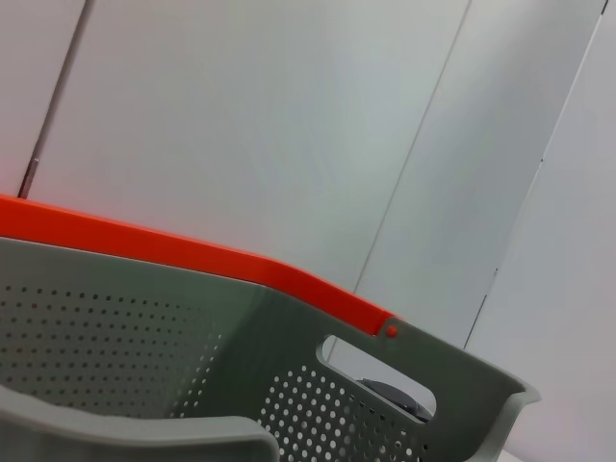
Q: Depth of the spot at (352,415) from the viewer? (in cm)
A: The distance between the lens and the spot at (352,415) is 45.6 cm.
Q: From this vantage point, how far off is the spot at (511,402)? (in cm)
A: From the viewpoint of this photo, the spot at (511,402) is 32.1 cm away.
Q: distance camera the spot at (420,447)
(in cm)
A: The z-distance from the camera to the spot at (420,447) is 41.7 cm.
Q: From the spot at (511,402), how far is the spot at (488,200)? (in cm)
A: Between the spot at (511,402) and the spot at (488,200), the distance is 56.8 cm.
